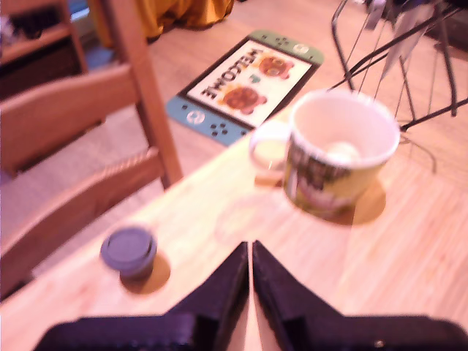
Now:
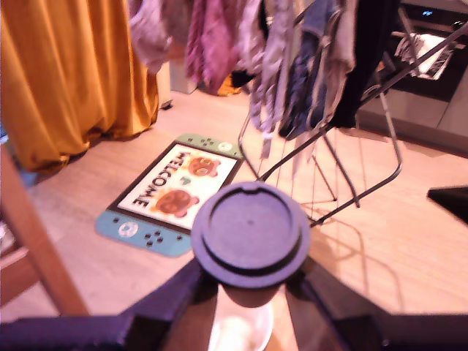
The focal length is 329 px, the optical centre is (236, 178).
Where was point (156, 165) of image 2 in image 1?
[226, 59]
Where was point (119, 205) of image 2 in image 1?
[188, 94]
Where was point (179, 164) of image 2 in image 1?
[250, 61]
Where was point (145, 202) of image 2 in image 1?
[213, 95]
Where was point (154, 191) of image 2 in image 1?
[223, 85]
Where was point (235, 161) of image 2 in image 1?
[309, 65]
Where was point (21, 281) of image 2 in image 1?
[125, 97]
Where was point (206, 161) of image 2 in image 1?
[279, 62]
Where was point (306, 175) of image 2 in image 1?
[386, 90]
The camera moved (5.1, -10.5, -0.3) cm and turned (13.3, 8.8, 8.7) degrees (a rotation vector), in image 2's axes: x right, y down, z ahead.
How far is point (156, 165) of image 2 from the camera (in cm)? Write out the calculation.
In image 1: (226, 59)
Lens distortion: small
Without the rotation = (226, 59) rotated by (-13.3, -8.8, -8.7) degrees = (165, 145)
Parallax in y = 145 - 165 = -20 px
Pixels from centre = 145 - 178 = -33 px
Depth = (focal length * move down - pixels from centre * move ahead) / parallax = (329 * (-10.5) - (-33) * (-0.3)) / (-20) = (-3454.5 - 9.9) / (-20) = -3464.4 / (-20) = 173.2 cm
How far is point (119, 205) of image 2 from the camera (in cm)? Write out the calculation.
In image 1: (188, 94)
Lens distortion: small
Without the rotation = (188, 94) rotated by (-13.3, -8.8, -8.7) degrees = (130, 182)
Parallax in y = 182 - 205 = -23 px
Pixels from centre = 182 - 178 = 4 px
Depth = (focal length * move down - pixels from centre * move ahead) / parallax = (329 * (-10.5) - 4 * (-0.3)) / (-23) = (-3454.5 - (-1.2)) / (-23) = -3453.3 / (-23) = 150.1 cm
